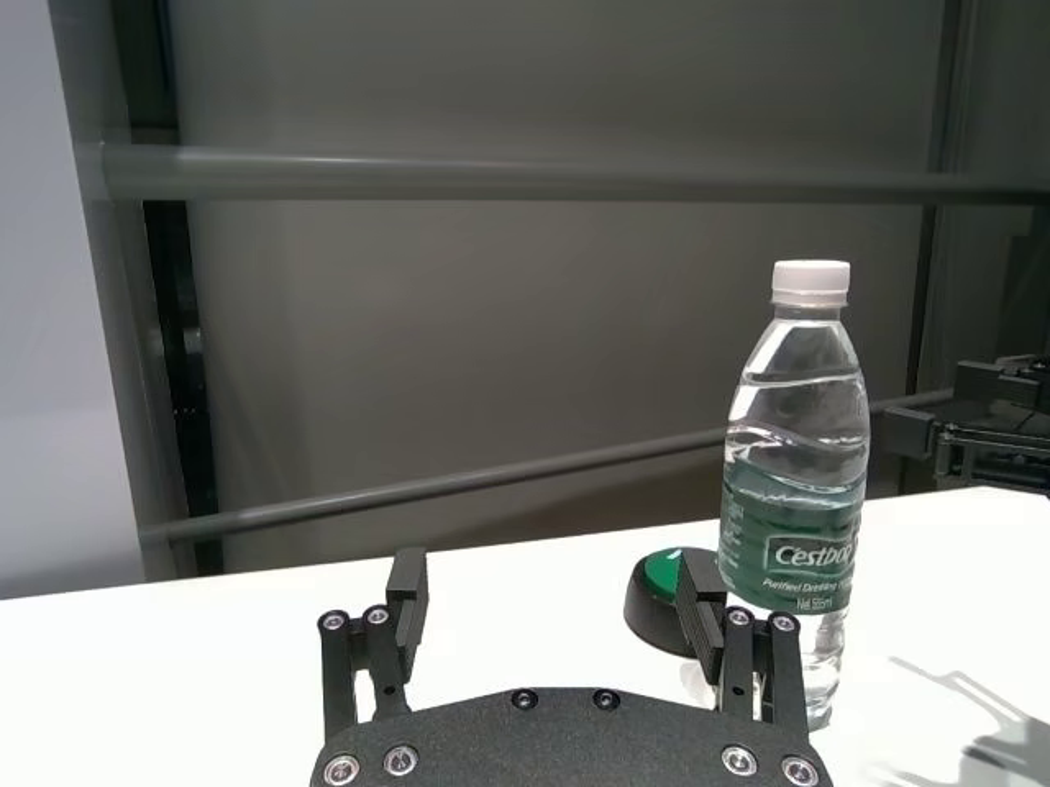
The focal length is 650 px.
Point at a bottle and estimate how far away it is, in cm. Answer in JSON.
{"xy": [799, 430], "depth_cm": 27.2}
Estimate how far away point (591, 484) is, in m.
1.038
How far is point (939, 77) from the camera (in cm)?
115.1
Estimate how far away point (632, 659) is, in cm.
36.2
